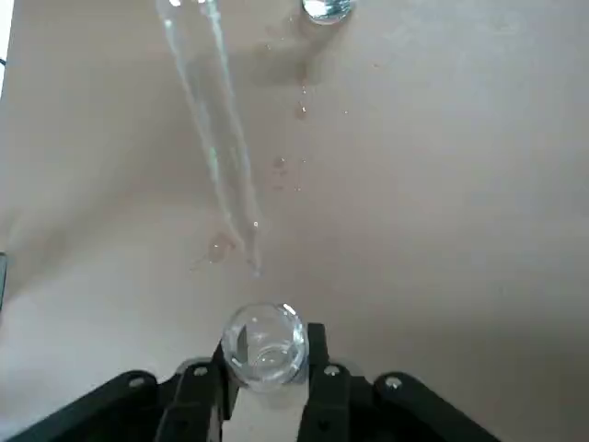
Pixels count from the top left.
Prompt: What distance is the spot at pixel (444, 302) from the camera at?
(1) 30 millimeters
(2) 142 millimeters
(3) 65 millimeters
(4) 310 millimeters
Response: 4

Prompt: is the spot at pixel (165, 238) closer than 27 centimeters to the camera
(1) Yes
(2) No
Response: 2

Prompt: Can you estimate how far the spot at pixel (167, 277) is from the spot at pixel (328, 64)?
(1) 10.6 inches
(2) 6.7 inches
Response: 1

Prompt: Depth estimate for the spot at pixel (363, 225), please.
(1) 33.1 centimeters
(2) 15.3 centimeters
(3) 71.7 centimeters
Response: 1

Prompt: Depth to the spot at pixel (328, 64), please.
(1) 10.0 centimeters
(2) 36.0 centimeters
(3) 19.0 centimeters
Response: 2

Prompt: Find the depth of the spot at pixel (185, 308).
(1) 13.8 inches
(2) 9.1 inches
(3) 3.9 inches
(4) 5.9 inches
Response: 1

